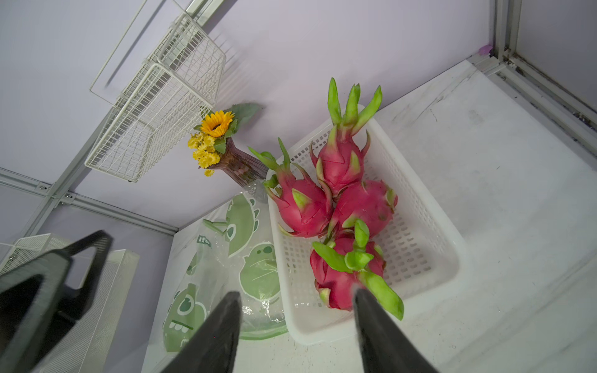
In this photo, does the spot at pixel (456, 50) lie less than 10 inches from the point the shot was taken from? (yes/no) No
In this photo, does the spot at pixel (473, 120) lie less than 30 inches from the point the shot was taken from? (yes/no) Yes
In this photo, does the spot at pixel (55, 49) lie less than 7.3 inches from the point the shot was taken from? (yes/no) No
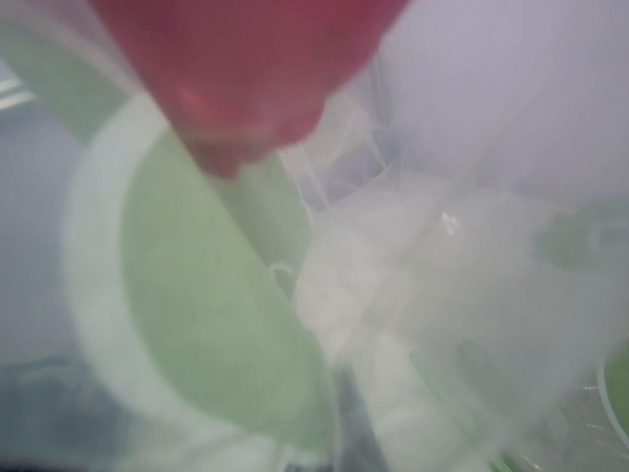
In this photo, does the spot at pixel (585, 22) lie less than 7 inches from the point the shot was taken from? (yes/no) No
In this photo, does the spot at pixel (573, 118) lie less than 8 inches from the point the shot was taken from? (yes/no) No
In this photo, does the spot at pixel (543, 32) lie less than 34 inches from the point the shot was taken from? (yes/no) Yes
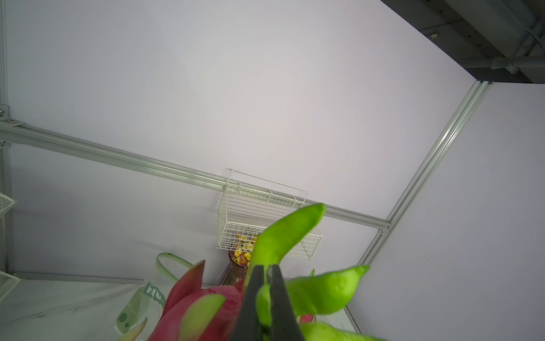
In this photo, does the spot at pixel (349, 316) lie less than 60 inches from the point the shot was taken from? (yes/no) Yes
In this photo, does the spot at pixel (49, 181) lie less than 8 inches from the point the shot was taken from? (yes/no) No
In this photo, does the spot at pixel (44, 124) lie less than 40 inches from the point the shot was taken from? (yes/no) Yes
